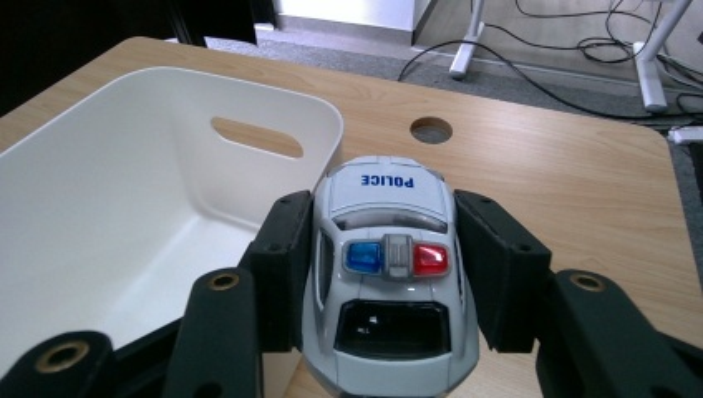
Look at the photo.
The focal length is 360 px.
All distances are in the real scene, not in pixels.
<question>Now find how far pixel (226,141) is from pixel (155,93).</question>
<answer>0.061 m.</answer>
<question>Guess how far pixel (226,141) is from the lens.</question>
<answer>0.292 m.</answer>
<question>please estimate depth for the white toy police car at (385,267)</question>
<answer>0.068 m.</answer>
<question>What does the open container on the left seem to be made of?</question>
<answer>White plastic</answer>
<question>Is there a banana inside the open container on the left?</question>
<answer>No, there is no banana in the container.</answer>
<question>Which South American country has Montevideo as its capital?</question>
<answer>Uruguay</answer>
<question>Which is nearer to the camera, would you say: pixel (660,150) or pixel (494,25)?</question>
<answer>Pixel (660,150).</answer>
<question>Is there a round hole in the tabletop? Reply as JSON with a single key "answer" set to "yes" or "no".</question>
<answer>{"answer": "yes"}</answer>
